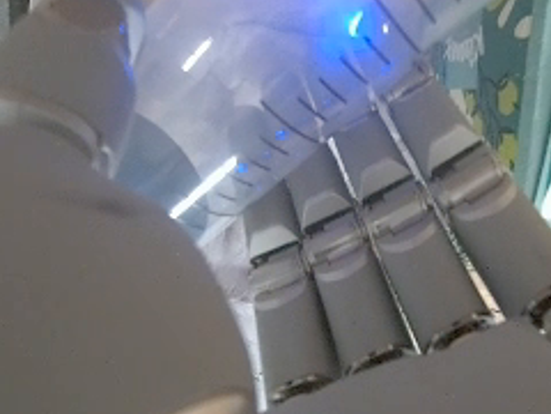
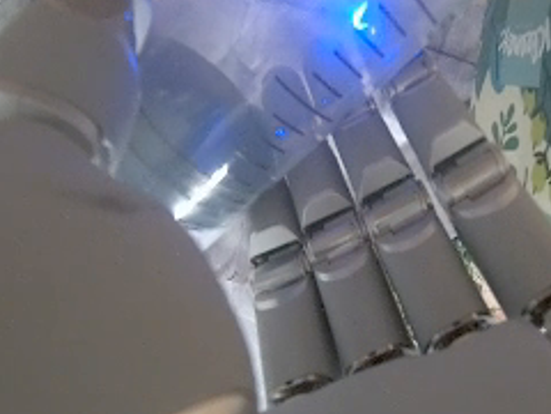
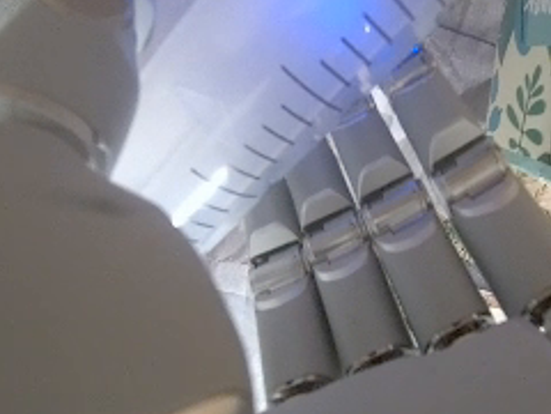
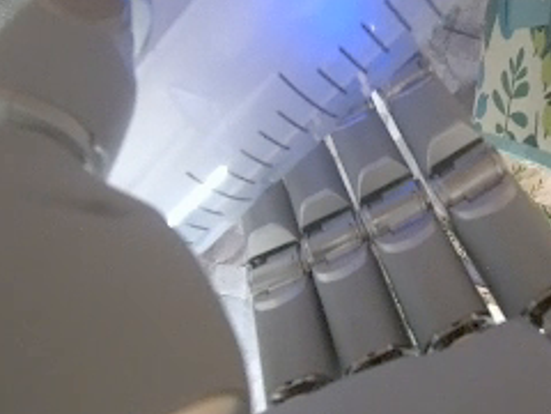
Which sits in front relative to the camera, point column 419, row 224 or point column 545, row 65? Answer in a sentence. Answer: Of point column 419, row 224 and point column 545, row 65, the lower depth value goes to point column 419, row 224.
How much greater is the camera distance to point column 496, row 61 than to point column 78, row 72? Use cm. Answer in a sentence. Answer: How much farther point column 496, row 61 is than point column 78, row 72 from the camera: 13.0cm.
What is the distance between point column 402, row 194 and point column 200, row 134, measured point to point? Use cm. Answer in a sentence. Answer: Point column 402, row 194 and point column 200, row 134 sit about 4.4cm from each other.
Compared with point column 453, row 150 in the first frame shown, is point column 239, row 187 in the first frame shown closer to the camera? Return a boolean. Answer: false
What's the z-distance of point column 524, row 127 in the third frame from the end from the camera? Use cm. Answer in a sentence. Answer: Along the camera's viewing axis, point column 524, row 127 in the third frame from the end is 19.2cm out.
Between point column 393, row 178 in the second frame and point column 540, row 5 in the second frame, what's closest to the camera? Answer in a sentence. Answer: In the depth comparison of point column 393, row 178 in the second frame and point column 540, row 5 in the second frame, the closer one is point column 393, row 178 in the second frame.
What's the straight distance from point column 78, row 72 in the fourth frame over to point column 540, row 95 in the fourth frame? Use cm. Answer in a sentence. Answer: The 3D distance between point column 78, row 72 in the fourth frame and point column 540, row 95 in the fourth frame comes to 15.8cm.
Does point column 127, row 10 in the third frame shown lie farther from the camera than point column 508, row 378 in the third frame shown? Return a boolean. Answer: true
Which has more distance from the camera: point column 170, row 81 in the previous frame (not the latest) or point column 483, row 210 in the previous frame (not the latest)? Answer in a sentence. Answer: Comparing point column 170, row 81 in the previous frame (not the latest) and point column 483, row 210 in the previous frame (not the latest), the more distant object is point column 170, row 81 in the previous frame (not the latest).
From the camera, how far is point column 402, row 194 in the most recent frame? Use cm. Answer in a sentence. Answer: The distance from the camera to point column 402, row 194 in the most recent frame is 10.5cm.
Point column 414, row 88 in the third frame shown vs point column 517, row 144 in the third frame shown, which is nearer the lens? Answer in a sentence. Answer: Between point column 414, row 88 in the third frame shown and point column 517, row 144 in the third frame shown, the one more in the foreground is point column 414, row 88 in the third frame shown.
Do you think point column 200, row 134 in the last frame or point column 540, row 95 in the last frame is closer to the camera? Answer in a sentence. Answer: Looking at point column 200, row 134 in the last frame and point column 540, row 95 in the last frame, what sits nearer the lens is point column 200, row 134 in the last frame.
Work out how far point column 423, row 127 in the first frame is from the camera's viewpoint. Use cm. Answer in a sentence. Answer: Looking through the camera, point column 423, row 127 in the first frame is about 10.7cm away.
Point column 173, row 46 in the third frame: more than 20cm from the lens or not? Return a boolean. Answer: false
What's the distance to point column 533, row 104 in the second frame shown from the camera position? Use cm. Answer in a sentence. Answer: The range from the camera to point column 533, row 104 in the second frame shown is 18.3cm.
